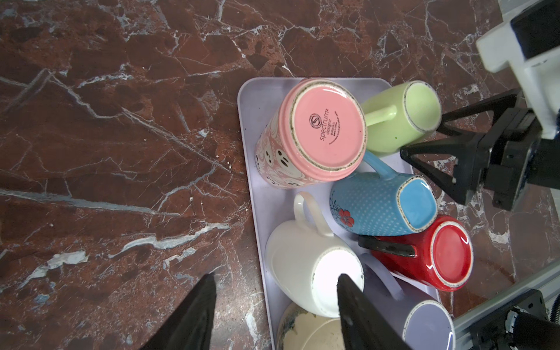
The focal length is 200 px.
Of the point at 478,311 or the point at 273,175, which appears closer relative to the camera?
the point at 273,175

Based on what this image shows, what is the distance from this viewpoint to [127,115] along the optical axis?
0.755ft

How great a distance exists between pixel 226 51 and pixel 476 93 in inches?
20.32

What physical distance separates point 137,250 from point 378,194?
27.1 cm

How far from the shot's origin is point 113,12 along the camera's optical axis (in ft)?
0.784

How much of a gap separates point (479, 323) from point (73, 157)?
63.4cm

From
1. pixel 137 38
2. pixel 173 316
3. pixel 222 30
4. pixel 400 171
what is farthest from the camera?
pixel 400 171

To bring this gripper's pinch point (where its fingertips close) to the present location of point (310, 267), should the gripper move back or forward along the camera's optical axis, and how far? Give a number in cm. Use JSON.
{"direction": "forward", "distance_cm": 7.0}

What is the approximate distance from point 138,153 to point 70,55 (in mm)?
126

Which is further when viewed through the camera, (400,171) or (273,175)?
(400,171)

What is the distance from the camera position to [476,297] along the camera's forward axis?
0.351 meters

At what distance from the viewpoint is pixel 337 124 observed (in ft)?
0.568

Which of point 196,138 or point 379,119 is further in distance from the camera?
point 196,138

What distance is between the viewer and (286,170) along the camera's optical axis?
0.178 meters

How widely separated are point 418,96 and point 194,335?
0.896 ft

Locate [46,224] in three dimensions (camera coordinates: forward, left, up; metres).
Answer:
(0.199, 0.235, -0.047)

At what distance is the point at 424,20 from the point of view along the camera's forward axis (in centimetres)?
40.0

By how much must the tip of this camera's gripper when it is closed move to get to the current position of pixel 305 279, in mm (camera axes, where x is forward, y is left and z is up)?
(70, -23, -31)

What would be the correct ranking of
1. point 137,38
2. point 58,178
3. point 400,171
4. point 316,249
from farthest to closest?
point 400,171
point 137,38
point 58,178
point 316,249

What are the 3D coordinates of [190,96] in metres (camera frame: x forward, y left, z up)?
(0.253, 0.113, 0.093)

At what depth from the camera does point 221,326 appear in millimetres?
232

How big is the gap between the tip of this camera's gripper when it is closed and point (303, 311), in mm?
150

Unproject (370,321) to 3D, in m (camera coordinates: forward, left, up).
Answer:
(0.065, -0.030, -0.046)

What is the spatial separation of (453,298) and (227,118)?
0.462 metres

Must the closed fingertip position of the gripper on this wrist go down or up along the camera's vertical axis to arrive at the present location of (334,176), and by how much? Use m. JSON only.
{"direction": "up", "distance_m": 0.049}

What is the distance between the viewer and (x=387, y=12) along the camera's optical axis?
1.220 ft

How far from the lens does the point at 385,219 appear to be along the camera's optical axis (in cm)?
20.8
